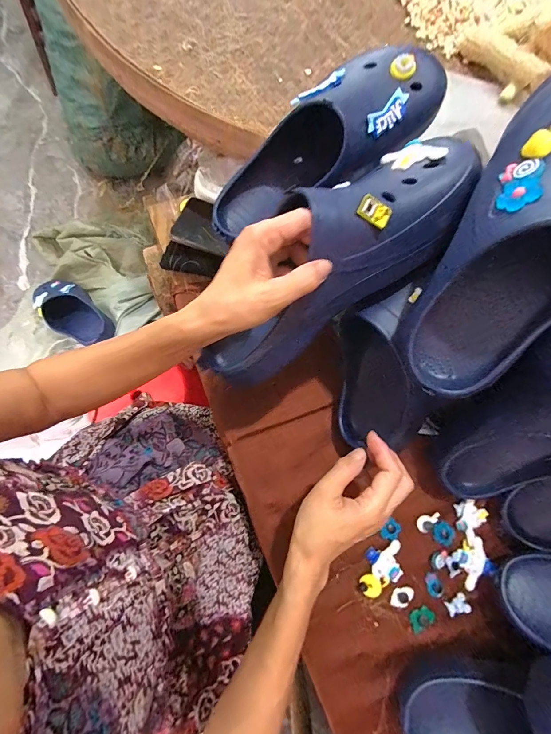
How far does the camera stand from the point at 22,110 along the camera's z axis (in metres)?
1.623

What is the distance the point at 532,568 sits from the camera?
0.386 m

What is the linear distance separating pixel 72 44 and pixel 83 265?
656 millimetres

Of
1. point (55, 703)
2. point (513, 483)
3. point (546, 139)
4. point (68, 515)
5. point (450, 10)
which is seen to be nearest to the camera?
point (55, 703)

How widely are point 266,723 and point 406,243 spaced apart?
1.397ft

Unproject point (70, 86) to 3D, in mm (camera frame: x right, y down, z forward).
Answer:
(-663, -907, 1119)

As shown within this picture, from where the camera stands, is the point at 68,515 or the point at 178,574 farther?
the point at 178,574

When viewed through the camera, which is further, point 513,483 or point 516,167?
point 513,483

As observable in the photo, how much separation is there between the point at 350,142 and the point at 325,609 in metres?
0.499

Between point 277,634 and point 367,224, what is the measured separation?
35.8 cm

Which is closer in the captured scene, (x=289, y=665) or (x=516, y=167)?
(x=516, y=167)

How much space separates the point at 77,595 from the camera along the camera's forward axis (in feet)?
0.816

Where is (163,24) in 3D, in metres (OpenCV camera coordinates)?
(-0.188, -0.572, 0.577)

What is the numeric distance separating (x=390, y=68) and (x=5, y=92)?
2.165 metres

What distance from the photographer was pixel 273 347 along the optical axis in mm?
310

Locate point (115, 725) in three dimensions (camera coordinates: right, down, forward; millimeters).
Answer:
(-107, 239, 231)

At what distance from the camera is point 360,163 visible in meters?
0.347

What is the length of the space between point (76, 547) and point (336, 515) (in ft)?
0.690

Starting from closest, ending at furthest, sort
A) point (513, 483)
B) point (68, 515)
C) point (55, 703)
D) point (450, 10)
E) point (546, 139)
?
point (55, 703) < point (546, 139) < point (68, 515) < point (513, 483) < point (450, 10)

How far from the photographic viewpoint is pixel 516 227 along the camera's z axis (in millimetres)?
219

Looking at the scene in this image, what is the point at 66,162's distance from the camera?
1399 mm

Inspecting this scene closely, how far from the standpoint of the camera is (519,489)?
0.396 m

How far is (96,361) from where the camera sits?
31.6cm
